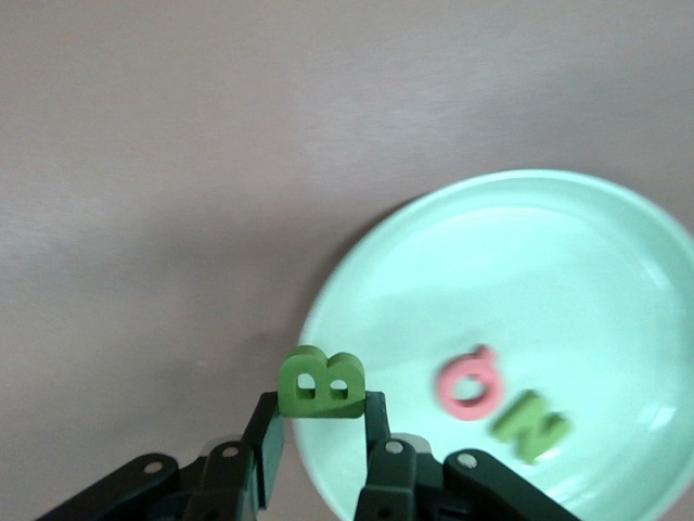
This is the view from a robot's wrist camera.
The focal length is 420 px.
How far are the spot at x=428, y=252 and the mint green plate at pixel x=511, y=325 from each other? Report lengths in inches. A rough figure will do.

Approx. 2 in

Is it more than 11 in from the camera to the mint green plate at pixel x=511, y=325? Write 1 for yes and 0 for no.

0

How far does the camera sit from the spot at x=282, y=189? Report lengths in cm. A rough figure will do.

Approx. 19 cm

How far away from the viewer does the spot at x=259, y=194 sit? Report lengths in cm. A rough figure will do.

Approx. 19 cm

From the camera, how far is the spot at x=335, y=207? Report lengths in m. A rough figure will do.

Approx. 0.19 m

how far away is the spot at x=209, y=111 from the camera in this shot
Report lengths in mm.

Approx. 182 mm

